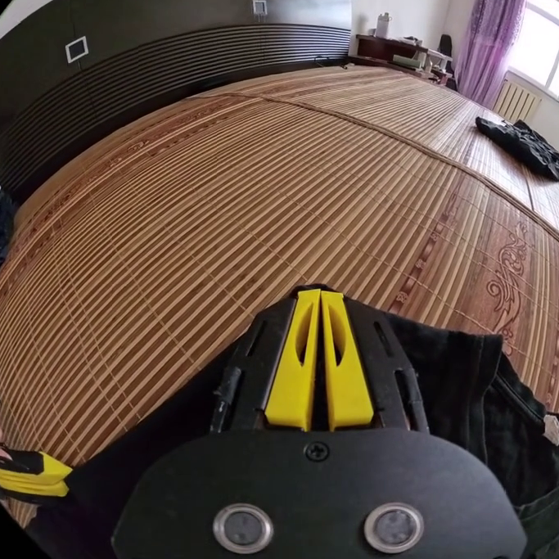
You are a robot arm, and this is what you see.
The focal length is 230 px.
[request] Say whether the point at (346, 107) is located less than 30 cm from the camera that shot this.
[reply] no
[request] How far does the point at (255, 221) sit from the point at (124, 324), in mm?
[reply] 188 mm
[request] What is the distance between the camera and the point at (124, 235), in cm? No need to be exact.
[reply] 28 cm
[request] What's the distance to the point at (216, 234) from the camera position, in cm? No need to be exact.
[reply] 27 cm
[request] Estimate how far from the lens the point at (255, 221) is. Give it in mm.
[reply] 272 mm
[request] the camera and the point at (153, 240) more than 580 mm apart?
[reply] no
